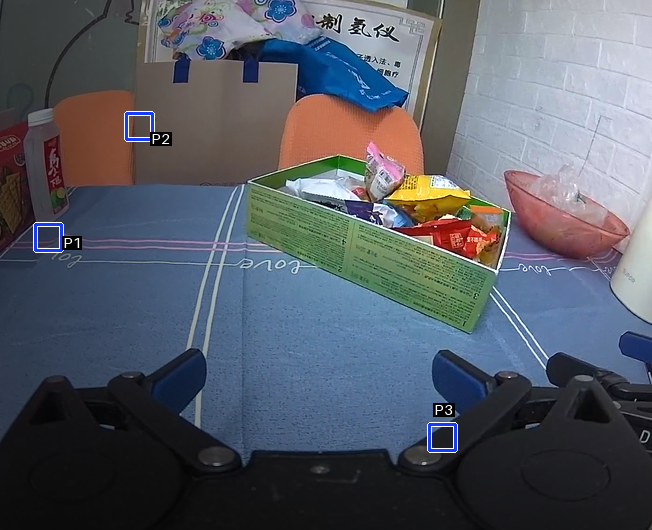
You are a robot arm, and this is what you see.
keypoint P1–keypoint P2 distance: 50.8cm
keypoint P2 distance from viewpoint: 72.9cm
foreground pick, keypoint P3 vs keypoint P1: keypoint P3
